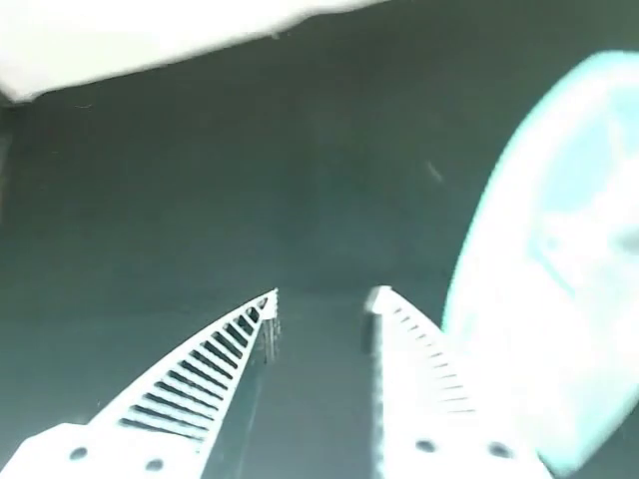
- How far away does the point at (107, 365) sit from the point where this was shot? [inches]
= 17
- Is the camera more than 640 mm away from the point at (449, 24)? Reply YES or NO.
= NO.
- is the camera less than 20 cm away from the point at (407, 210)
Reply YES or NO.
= NO.
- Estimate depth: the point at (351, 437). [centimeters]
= 33
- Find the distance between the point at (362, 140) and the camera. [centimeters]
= 42
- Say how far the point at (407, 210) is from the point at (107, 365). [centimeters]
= 31
